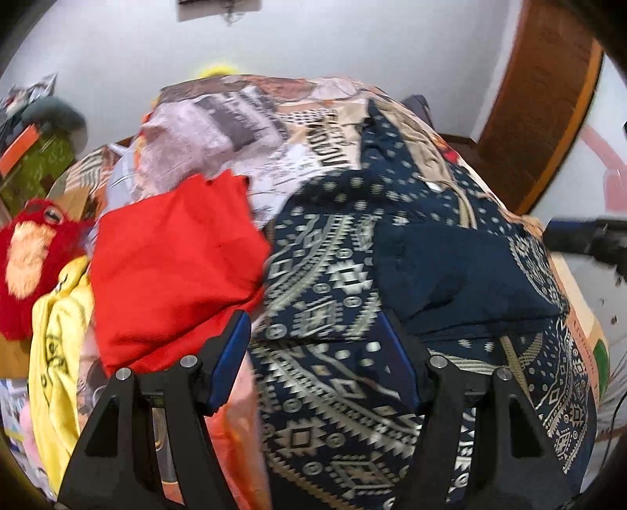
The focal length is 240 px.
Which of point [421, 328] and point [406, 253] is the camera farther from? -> point [406, 253]
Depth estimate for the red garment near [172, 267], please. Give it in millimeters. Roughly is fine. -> 228
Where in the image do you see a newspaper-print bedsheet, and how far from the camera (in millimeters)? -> [234, 125], 391 millimetres
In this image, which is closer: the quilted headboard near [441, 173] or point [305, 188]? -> not in frame
